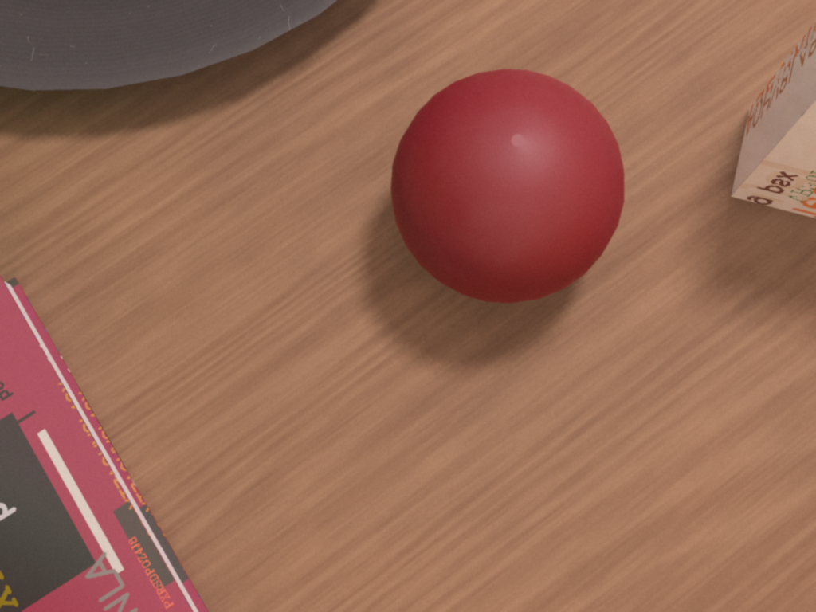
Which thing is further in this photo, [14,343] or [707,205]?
[707,205]

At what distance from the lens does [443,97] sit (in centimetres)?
22.8

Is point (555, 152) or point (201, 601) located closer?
point (555, 152)

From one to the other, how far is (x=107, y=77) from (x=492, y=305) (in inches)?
4.66

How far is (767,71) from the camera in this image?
0.917 feet

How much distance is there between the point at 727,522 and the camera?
9.82 inches

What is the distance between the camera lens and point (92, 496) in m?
0.237

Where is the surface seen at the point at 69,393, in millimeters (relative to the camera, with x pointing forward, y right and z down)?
(255, -87, 23)

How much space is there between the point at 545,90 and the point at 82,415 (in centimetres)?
14.1

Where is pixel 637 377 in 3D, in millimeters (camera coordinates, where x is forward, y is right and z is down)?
(259, 60, 19)

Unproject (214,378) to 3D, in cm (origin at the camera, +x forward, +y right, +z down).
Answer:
(25.9, -5.1, 1.9)

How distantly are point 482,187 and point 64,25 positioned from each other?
0.134 m

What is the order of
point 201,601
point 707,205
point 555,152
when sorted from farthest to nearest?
point 707,205
point 201,601
point 555,152

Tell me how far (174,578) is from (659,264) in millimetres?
148

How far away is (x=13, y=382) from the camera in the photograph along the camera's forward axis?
243 millimetres

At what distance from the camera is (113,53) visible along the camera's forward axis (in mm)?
264

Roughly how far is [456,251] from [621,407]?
0.224 ft

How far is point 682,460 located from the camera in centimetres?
25.3

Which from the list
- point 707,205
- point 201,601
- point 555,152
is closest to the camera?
point 555,152

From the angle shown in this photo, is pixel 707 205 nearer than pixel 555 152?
No

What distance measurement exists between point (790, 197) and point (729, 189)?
1.7cm

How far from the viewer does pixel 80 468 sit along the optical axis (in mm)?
238

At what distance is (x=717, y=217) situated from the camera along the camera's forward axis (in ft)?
0.883
